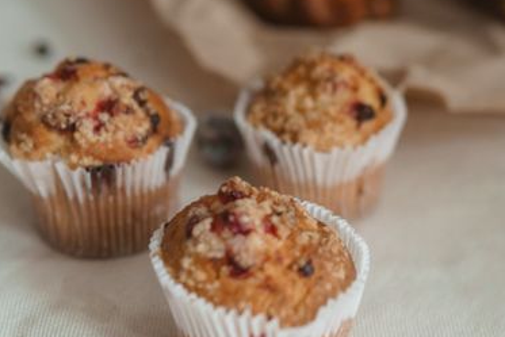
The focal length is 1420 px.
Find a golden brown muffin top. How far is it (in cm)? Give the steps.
Location: (256, 253)
Opposite edges: (165, 228), (352, 280)
Span in pixels = sqrt((352 - 165)**2 + (280 - 228)**2) = 194 px
Actual span ~ 6.2 cm
Distance = focal length * actual span / span in pixels = 1420 * 6.2 / 194 = 45.4 cm
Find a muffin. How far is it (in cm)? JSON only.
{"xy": [259, 291], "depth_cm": 44.4}
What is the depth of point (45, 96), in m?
0.513
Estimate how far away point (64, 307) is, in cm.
50.4
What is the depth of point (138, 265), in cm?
53.3
